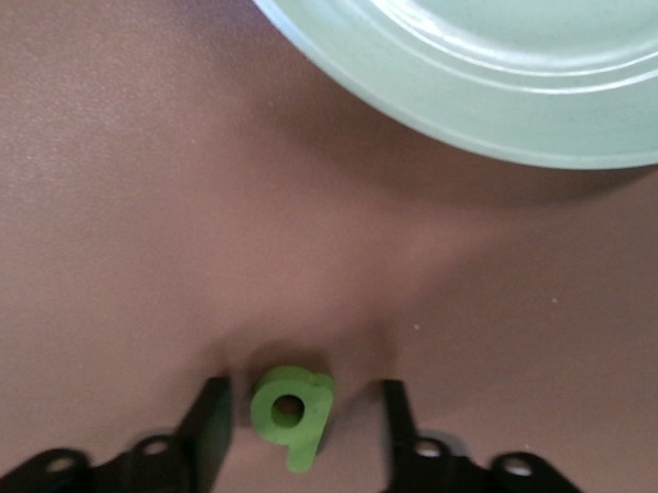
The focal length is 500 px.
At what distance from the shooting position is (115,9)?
12.8 cm

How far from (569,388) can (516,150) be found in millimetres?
92

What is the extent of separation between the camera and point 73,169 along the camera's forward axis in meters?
0.139

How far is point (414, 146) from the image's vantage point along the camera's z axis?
0.138 meters

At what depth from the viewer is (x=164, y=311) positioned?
5.97 inches

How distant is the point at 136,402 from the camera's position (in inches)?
6.31

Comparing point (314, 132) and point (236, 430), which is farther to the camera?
point (236, 430)

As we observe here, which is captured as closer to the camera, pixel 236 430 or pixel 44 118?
pixel 44 118

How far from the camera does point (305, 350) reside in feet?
0.513

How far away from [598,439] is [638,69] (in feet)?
0.392

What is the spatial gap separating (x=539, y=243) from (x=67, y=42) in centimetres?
14.4

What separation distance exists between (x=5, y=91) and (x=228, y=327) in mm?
90

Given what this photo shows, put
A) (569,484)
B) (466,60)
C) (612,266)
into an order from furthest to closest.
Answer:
(612,266) > (466,60) > (569,484)

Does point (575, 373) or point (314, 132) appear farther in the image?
point (575, 373)

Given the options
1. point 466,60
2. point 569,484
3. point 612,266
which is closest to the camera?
point 569,484

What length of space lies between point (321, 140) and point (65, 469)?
99mm

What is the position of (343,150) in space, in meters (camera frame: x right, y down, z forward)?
(0.004, -0.027, 0.138)

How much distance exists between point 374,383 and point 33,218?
0.113m

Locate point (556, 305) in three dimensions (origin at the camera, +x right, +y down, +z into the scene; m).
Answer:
(0.070, 0.018, 0.152)

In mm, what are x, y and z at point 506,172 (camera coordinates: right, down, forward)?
(51, -21, 140)

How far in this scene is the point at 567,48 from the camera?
124 mm

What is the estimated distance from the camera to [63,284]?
149mm

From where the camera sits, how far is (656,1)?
123 millimetres
